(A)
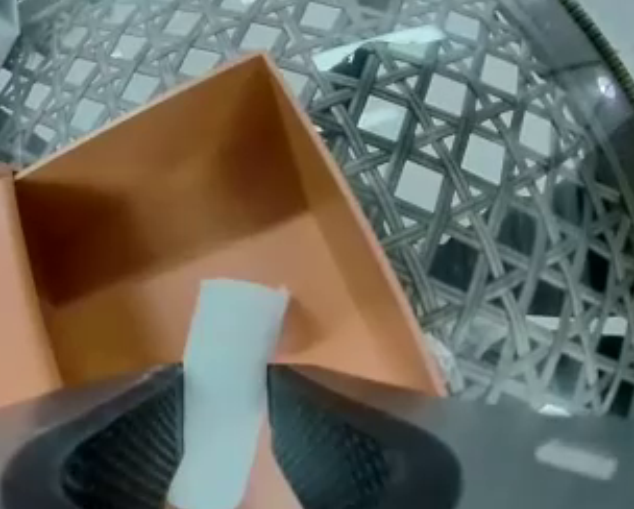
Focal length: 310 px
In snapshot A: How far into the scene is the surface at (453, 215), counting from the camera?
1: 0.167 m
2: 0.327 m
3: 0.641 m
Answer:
1
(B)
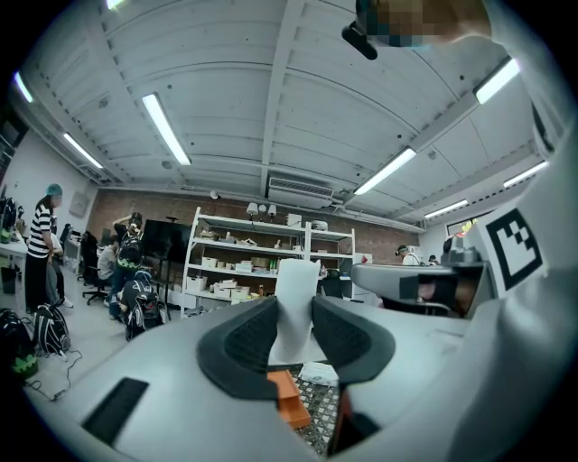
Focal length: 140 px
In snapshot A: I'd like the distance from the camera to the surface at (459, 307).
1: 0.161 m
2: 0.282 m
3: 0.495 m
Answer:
1
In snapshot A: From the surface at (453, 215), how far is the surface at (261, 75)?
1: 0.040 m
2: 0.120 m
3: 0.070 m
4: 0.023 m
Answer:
2
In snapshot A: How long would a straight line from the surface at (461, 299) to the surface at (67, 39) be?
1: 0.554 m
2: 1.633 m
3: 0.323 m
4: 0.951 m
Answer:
3
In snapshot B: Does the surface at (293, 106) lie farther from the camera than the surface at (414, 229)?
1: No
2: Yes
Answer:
1
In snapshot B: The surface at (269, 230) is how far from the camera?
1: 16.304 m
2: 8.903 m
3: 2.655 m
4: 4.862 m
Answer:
3
